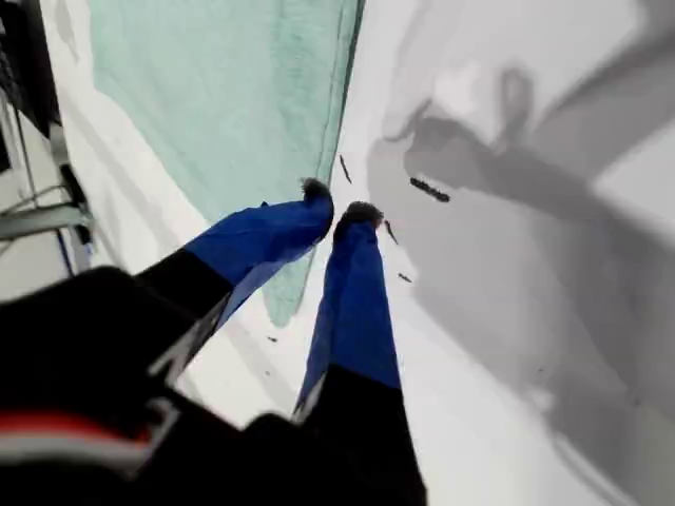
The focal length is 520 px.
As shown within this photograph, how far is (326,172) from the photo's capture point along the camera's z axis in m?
0.184

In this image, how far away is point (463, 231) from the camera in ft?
0.460

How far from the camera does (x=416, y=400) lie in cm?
18.1

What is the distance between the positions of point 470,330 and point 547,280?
0.032 meters

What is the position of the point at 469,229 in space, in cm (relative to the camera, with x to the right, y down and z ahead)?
(3.6, -0.6, 13.8)

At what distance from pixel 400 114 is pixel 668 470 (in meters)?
0.108

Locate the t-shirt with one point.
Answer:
(211, 94)

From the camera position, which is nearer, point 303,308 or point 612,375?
point 612,375

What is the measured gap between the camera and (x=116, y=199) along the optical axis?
18.37 inches

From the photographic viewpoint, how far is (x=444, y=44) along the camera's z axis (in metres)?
0.129

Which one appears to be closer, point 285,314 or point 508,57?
point 508,57

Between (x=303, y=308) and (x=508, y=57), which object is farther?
(x=303, y=308)

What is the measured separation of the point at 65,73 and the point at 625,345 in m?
0.515

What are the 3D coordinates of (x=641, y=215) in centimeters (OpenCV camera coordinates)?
(6.0, -0.7, 10.2)

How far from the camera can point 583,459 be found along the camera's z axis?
0.428 ft

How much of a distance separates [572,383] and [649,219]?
46 mm

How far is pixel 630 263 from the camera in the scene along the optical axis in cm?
10.6

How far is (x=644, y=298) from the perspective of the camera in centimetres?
10.6
